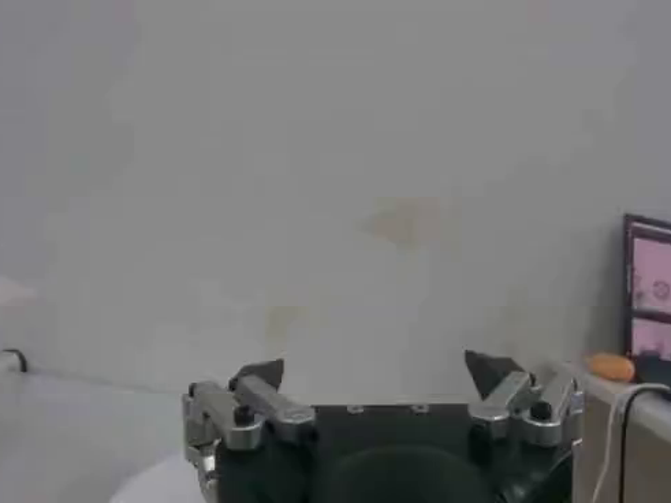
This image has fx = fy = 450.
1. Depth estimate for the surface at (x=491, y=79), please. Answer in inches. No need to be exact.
27
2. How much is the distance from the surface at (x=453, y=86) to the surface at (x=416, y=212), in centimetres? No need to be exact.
20
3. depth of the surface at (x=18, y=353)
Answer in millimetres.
676
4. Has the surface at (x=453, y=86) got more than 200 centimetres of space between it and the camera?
Nope.
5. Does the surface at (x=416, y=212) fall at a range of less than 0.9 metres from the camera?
Yep.
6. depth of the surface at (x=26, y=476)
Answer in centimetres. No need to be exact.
44
